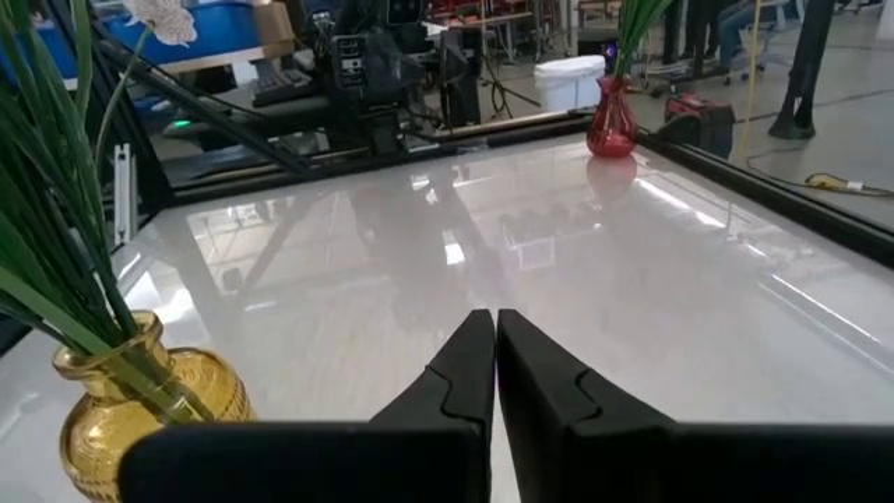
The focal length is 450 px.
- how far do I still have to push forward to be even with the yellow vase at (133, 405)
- 3.6 centimeters
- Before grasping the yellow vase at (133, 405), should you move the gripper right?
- No
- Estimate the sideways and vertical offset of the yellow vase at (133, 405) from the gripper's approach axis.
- Left 12.7 centimeters, then down 5.3 centimeters
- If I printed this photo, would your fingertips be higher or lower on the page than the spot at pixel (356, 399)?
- Higher
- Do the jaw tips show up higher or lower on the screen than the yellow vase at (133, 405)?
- Higher
